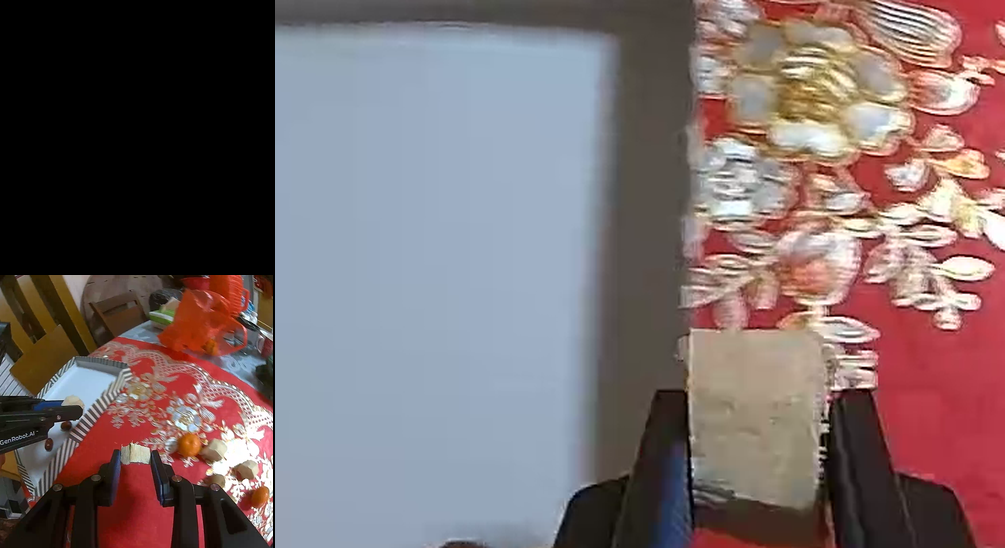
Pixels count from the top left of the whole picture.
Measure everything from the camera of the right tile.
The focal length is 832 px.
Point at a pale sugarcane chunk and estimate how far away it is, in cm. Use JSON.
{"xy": [753, 420], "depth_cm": 11.0}
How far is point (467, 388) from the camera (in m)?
0.192
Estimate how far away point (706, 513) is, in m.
0.109
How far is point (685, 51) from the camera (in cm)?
21.3
